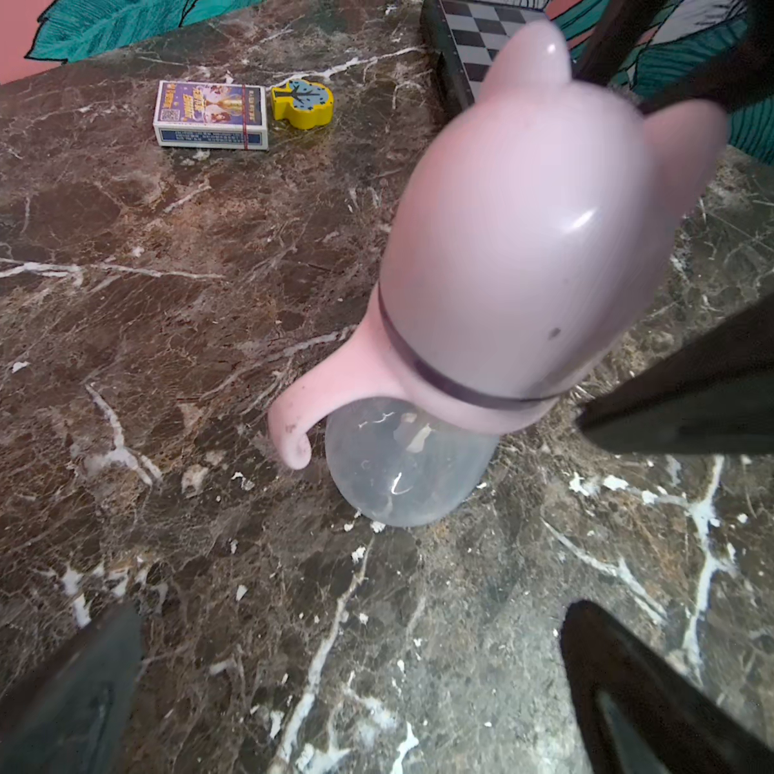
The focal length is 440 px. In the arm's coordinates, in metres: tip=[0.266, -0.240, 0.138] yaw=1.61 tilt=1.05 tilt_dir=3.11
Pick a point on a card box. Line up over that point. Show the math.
Card box: at (210, 125)
Going straight down, the gripper lands at: (312, 651)
Error right in the picture ~ -0.096 m
Error up in the picture ~ 0.336 m
Picture right, in the arm's axes = (cos(yaw), sin(yaw)) = (cos(1.61), sin(1.61)) = (-0.039, 0.999)
Picture up, in the arm's axes = (-sin(yaw), cos(yaw)) = (-0.999, -0.039)
Move = error right * picture right + error up * picture up = -0.096 * (-0.039, 0.999) + 0.336 * (-0.999, -0.039) = (-0.332, -0.109) m
Goal = tip + move = (0.266, -0.240) + (-0.332, -0.109) = (-0.066, -0.349) m
Distance to move = sqrt((-0.332)**2 + (-0.109)**2) = 0.349 m
Lined up before the move (within 0.02 m)? 0.349 >= 0.02, so no
